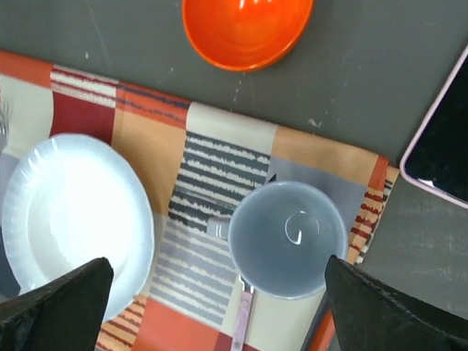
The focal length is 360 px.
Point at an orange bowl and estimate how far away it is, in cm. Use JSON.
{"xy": [248, 21], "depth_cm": 32.5}
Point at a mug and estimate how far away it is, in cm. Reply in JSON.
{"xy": [289, 239], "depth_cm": 32.8}
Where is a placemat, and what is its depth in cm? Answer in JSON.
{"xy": [180, 347], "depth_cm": 40.3}
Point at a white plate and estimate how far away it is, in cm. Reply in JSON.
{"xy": [79, 220], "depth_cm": 42.5}
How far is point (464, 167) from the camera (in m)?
0.292
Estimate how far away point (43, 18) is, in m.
0.433
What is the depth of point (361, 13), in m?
0.318
